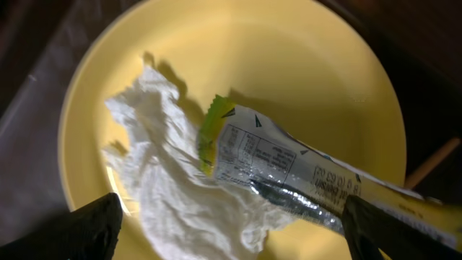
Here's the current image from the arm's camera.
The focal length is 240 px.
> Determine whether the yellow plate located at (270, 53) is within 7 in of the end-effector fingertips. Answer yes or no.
Yes
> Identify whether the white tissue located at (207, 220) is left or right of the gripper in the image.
The answer is left.
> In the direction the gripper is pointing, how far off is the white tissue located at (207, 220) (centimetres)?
Around 2.7 cm to go.
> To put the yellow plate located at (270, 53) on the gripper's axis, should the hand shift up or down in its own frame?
The gripper should go up.
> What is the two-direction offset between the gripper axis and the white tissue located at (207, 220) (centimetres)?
The gripper should go 1.2 cm left and 3.1 cm down.
